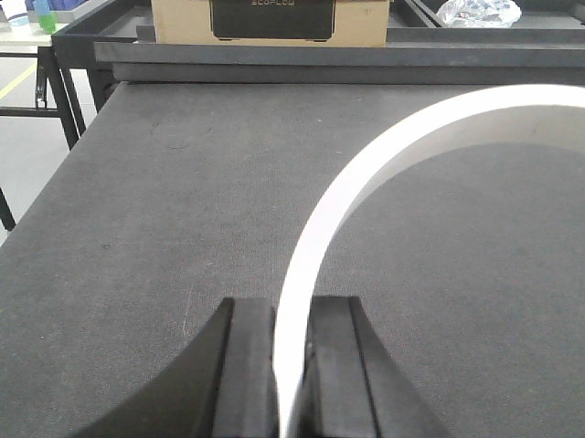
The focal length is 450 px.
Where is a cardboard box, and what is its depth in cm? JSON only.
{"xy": [320, 23], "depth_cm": 90.5}
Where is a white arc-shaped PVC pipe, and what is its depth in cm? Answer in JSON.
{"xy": [537, 114], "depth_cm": 13.2}
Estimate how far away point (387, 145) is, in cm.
13.0
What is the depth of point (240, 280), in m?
0.488
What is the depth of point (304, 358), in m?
0.087
